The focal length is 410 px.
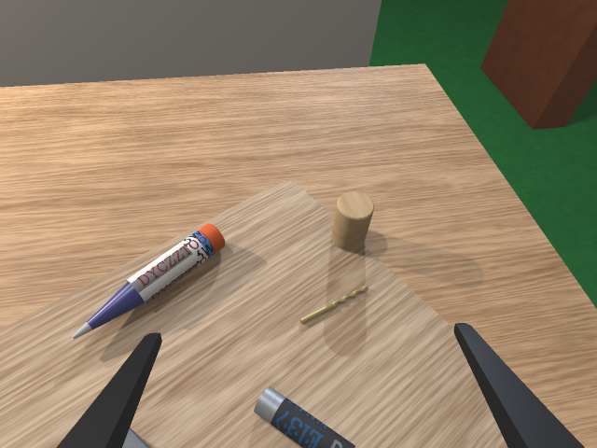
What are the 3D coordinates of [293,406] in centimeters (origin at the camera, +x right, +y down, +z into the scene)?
(-0.3, 8.9, 20.1)

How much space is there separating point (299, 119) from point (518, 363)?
251 millimetres

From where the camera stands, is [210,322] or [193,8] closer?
[210,322]

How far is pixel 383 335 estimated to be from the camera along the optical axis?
24.0 centimetres

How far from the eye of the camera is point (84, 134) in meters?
0.339

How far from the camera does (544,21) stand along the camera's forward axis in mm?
1696

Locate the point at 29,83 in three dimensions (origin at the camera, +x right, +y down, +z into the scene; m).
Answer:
(-0.366, -0.191, 0.559)

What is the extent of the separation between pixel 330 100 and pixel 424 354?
0.248m

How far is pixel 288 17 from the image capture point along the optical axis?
0.554 metres

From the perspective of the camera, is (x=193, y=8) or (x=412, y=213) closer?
(x=412, y=213)

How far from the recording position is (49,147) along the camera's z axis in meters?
0.328

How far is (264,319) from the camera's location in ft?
0.796

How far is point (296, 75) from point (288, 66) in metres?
0.216

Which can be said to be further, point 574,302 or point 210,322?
point 574,302

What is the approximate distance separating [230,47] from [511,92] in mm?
1789

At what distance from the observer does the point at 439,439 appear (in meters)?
0.206

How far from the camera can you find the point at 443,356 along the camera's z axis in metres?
0.234

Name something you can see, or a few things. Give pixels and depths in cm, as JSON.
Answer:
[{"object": "battery", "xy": [297, 422], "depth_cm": 19.5}, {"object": "cylinder", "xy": [352, 220], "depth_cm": 25.2}, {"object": "marker", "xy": [158, 276], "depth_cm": 23.8}]
